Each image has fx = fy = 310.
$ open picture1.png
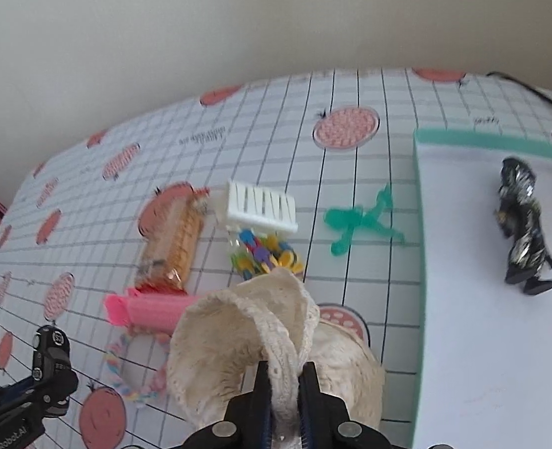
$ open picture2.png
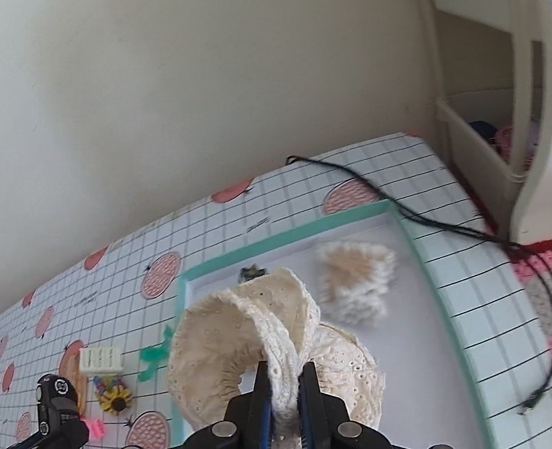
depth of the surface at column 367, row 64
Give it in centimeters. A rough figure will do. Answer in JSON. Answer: {"estimate_cm": 40}
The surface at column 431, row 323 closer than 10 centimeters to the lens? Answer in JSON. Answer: {"estimate": false}
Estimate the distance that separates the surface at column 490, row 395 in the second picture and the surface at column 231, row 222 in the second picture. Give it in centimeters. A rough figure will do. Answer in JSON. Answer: {"estimate_cm": 34}
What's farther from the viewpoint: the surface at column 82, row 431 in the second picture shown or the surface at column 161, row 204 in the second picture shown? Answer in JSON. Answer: {"estimate": "surface at column 161, row 204 in the second picture shown"}
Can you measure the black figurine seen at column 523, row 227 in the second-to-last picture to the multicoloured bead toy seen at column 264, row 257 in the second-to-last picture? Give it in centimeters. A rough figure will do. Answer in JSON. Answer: {"estimate_cm": 17}
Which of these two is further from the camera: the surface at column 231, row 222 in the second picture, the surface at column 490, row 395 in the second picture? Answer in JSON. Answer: {"estimate": "surface at column 231, row 222 in the second picture"}
